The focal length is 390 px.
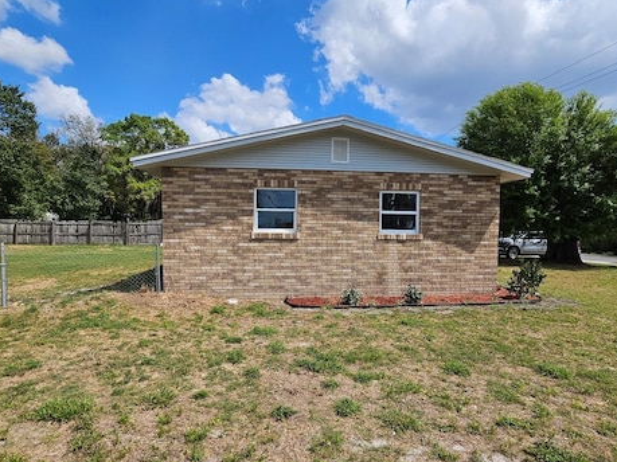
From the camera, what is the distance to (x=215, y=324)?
21.1ft

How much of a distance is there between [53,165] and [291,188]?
35.7 metres

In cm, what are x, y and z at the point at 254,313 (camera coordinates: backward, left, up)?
(-720, 99, -154)

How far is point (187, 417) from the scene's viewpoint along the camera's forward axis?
334 cm

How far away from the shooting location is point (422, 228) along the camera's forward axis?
29.4 ft

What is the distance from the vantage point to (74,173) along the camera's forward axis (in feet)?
111

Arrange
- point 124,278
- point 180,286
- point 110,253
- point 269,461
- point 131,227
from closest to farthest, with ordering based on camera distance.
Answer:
point 269,461, point 180,286, point 124,278, point 110,253, point 131,227

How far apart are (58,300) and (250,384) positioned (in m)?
5.55

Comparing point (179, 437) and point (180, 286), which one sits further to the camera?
point (180, 286)

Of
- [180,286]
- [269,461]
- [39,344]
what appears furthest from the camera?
[180,286]

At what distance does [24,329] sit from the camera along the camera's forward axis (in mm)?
5942

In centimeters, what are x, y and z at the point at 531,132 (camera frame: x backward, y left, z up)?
(-1659, -931, 408)

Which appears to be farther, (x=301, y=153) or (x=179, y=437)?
(x=301, y=153)

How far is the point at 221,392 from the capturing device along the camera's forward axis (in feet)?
12.5

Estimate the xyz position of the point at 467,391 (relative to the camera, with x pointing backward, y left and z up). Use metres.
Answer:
(-3.93, -1.64, -1.66)

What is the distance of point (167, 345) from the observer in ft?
17.3

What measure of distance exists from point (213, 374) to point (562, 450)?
3.34 meters

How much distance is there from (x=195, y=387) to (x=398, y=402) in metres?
2.04

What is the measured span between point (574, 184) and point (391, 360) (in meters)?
14.8

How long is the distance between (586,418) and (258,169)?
6.88 meters

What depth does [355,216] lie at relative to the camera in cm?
873

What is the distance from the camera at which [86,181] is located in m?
33.8

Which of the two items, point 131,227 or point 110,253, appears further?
point 131,227
